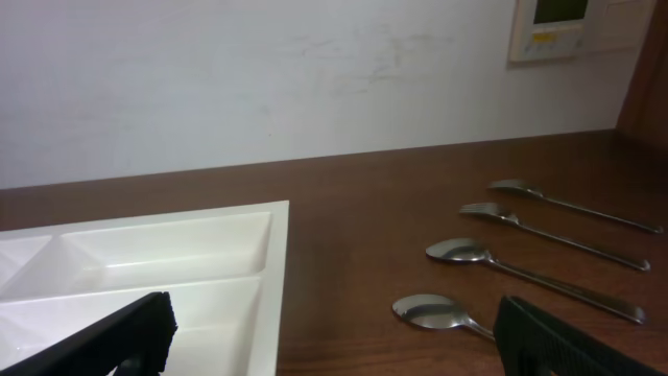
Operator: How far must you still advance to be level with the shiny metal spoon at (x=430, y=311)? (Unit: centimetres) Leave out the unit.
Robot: 16.1
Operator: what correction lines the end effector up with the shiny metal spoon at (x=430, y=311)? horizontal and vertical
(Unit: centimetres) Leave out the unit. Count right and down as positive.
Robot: [9.0, 16.0]
